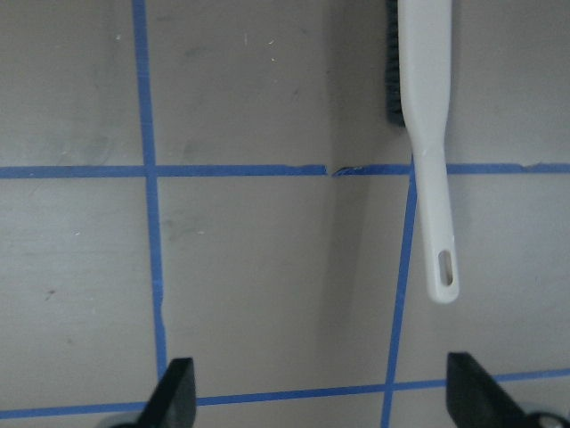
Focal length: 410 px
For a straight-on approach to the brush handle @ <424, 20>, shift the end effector 86 millimetres right and 183 millimetres up.
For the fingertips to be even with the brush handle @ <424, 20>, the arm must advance 157 millimetres.
